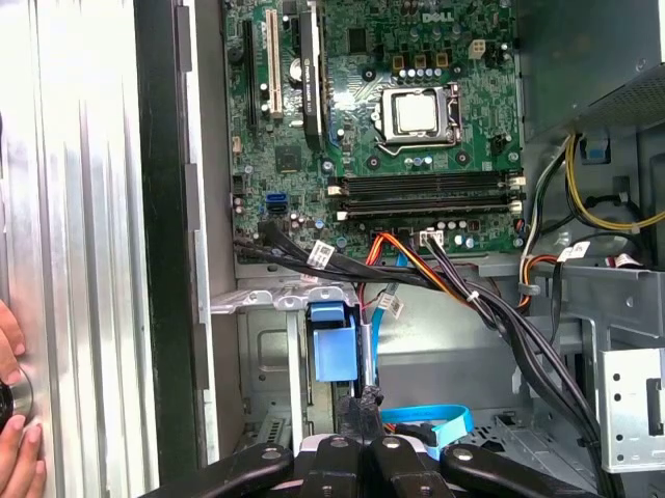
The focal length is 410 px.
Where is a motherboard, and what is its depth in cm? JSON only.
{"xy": [372, 108], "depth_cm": 34.8}
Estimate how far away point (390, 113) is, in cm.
34.4
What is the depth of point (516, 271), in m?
0.352
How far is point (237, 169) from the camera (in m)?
0.347
